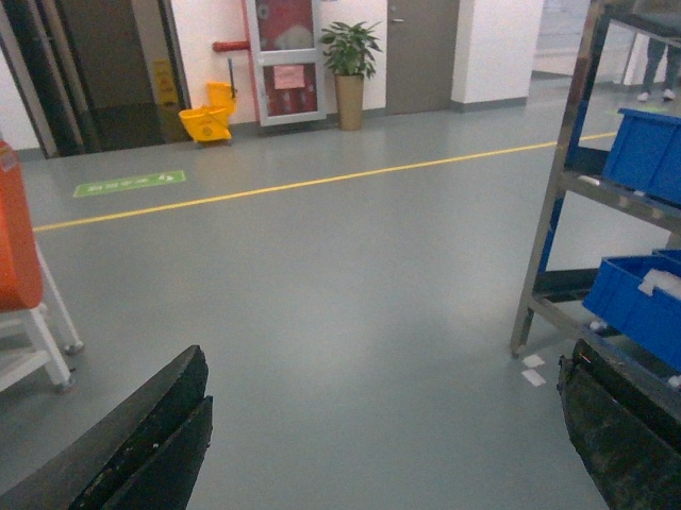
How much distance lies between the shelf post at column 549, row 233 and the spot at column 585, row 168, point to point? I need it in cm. 20.0 centimeters
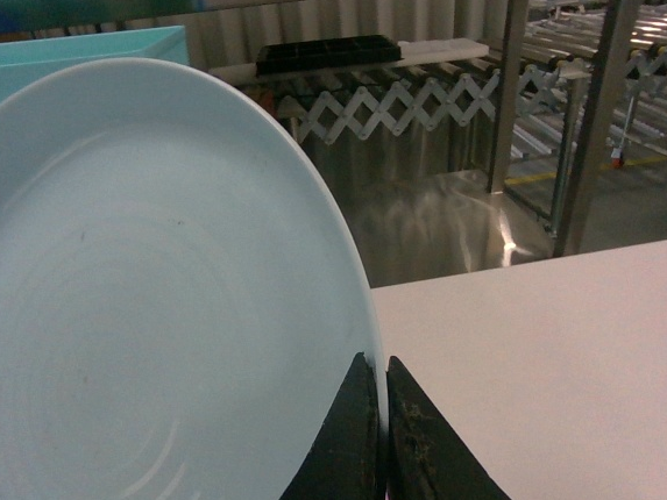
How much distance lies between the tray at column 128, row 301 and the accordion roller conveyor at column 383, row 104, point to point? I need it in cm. 131.1 centimeters
